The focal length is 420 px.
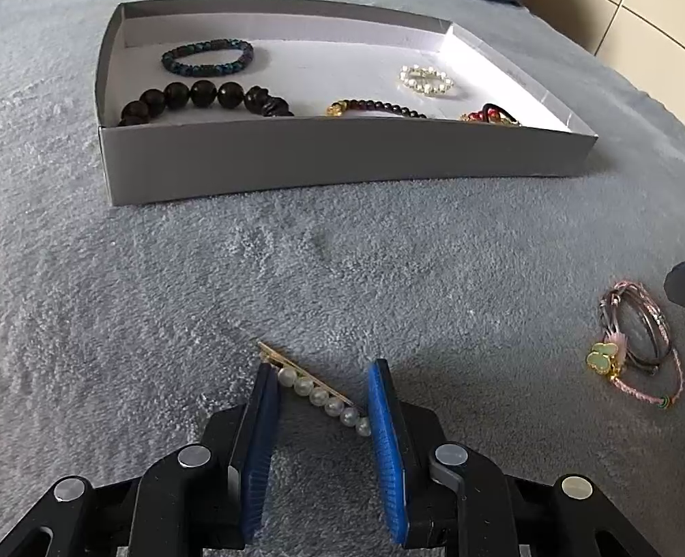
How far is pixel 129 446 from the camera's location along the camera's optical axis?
95 mm

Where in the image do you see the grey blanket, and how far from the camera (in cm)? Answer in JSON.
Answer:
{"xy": [51, 302], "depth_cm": 11.5}

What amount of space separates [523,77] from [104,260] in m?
0.318

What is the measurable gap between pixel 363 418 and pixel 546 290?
0.364ft

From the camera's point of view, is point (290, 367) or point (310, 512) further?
point (290, 367)

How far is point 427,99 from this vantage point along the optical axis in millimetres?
275

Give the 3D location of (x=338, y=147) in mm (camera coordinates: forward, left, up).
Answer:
(166, 1, 53)

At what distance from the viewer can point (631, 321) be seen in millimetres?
180

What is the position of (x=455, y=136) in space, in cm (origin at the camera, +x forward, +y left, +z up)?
(18.5, -5.3, 6.6)

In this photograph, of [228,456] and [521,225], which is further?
[521,225]

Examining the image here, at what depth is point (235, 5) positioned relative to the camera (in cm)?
25.6

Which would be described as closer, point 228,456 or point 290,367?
point 228,456

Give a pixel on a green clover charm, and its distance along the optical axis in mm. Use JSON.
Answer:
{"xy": [602, 359], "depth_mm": 151}

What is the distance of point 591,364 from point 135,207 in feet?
0.647

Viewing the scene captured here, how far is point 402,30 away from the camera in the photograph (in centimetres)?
32.5

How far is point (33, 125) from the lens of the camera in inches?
6.64

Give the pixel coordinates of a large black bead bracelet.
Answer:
[202, 97]

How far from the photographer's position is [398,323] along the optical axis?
0.475ft

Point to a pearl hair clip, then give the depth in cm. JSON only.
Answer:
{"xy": [318, 391], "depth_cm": 11.8}

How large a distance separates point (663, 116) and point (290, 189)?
2.426 feet

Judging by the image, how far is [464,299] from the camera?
0.523 feet

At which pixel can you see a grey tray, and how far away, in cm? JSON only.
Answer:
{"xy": [325, 156], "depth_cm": 16.7}
